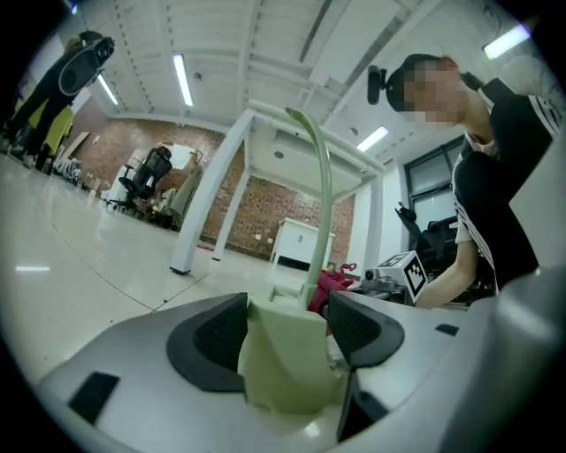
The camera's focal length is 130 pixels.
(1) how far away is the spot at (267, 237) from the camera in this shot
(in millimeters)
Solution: 2563 mm from the camera.
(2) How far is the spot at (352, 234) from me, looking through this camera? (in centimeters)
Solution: It's roughly 307.5 cm from the lens.
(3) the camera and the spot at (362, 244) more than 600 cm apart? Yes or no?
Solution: No
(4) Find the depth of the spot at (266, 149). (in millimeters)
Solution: The camera is 727 mm from the spot at (266, 149).
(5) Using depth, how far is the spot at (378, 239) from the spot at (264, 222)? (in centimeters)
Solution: Around 222.2 cm, point to point.
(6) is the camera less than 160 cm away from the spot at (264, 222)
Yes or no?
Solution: No
